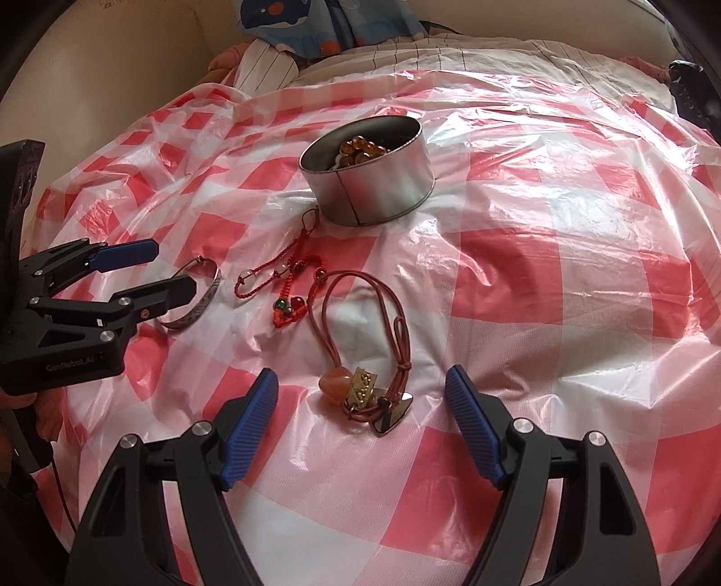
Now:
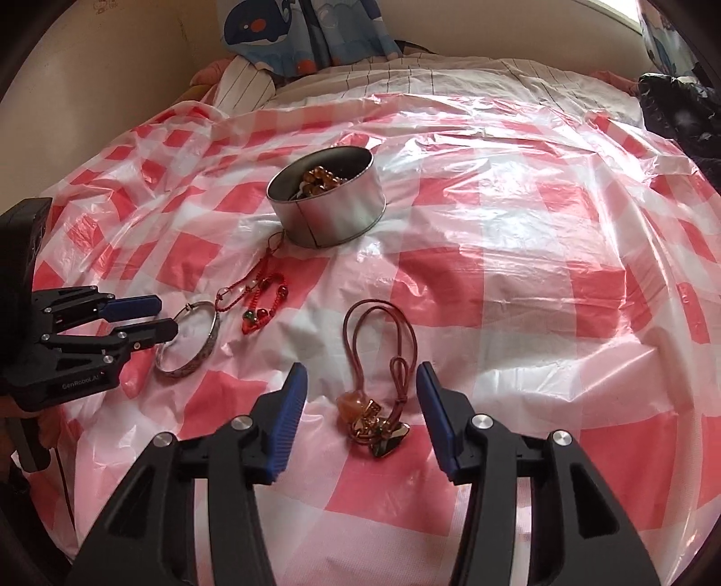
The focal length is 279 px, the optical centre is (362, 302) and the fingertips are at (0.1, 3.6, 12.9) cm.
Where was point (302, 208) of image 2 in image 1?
[343, 178]
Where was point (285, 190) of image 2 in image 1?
[320, 164]
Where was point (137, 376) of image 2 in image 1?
[150, 374]
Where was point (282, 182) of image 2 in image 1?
[315, 156]
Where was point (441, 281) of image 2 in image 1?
[513, 267]
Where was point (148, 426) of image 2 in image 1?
[158, 429]
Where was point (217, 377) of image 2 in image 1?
[242, 378]
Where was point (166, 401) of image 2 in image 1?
[180, 403]
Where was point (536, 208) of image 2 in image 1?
[599, 189]
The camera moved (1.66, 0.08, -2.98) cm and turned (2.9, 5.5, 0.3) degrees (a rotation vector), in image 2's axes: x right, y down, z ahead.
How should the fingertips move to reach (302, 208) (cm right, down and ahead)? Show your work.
In image 1: (343, 178)
Lens distortion: too large to triangulate
Depth ≈ 19.9 cm
Right of the camera ≈ -4.5 cm
Down from the camera ≈ -7.2 cm
Offset = (right, down, depth) - fingertips = (-4.5, -7.2, 19.9) - (0.1, 3.6, 12.9) = (-4.6, -10.8, 7.0) cm
Would closing now pinch that exact spot? no
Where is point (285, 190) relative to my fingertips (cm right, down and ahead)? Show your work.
In image 1: (320, 164)
Lens distortion: too large to triangulate
Depth ≈ 24.5 cm
Right of the camera ≈ -7.3 cm
Down from the camera ≈ -10.7 cm
Offset = (right, down, depth) - fingertips = (-7.3, -10.7, 24.5) - (0.1, 3.6, 12.9) = (-7.4, -14.3, 11.6) cm
Would closing now pinch that exact spot? no
